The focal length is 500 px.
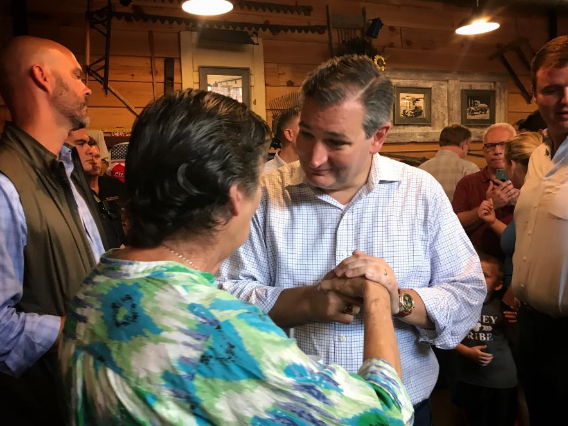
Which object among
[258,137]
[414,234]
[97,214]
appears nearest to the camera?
[258,137]

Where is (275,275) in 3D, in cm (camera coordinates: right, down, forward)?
(-2, 18, 145)

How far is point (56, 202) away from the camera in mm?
1595

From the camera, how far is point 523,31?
6324mm

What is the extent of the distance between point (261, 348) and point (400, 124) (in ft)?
17.3

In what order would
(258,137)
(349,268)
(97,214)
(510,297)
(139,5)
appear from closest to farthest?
(258,137) < (349,268) < (97,214) < (510,297) < (139,5)

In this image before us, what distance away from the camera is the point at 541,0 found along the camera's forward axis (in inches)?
219

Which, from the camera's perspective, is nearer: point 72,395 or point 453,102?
point 72,395

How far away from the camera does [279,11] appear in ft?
16.6

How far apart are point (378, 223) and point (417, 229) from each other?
0.11 m

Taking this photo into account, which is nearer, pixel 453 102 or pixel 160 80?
pixel 160 80

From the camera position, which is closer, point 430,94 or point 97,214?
point 97,214

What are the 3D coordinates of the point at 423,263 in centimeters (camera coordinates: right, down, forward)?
(40, 14, 142)

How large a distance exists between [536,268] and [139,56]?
3.82m

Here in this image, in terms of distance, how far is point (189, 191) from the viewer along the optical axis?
2.78ft

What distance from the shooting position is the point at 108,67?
167 inches

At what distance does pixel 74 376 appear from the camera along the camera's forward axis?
83 cm

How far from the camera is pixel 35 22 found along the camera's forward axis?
4173 millimetres

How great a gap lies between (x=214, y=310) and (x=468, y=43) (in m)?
6.20

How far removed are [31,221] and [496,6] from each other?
5.45 metres

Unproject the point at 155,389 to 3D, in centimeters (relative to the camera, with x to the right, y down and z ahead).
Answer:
(-19, 26, 73)

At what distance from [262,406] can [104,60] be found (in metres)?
4.32

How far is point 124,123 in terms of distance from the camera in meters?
4.53
